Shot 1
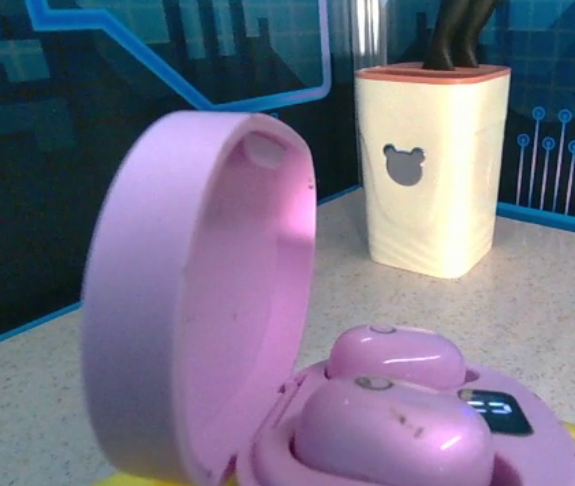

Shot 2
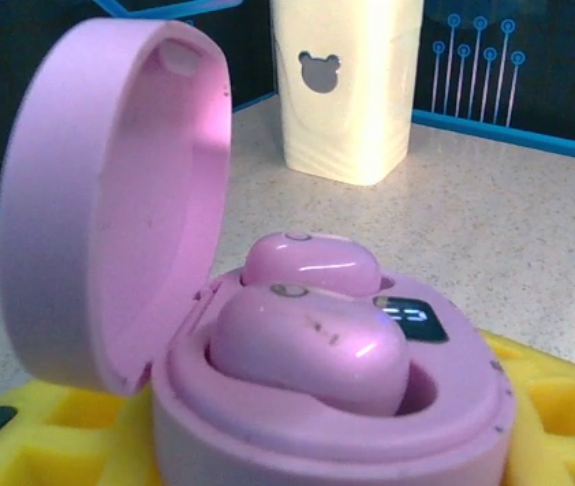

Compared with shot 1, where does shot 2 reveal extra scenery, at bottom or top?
bottom
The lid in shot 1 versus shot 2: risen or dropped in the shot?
dropped
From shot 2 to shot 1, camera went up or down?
up
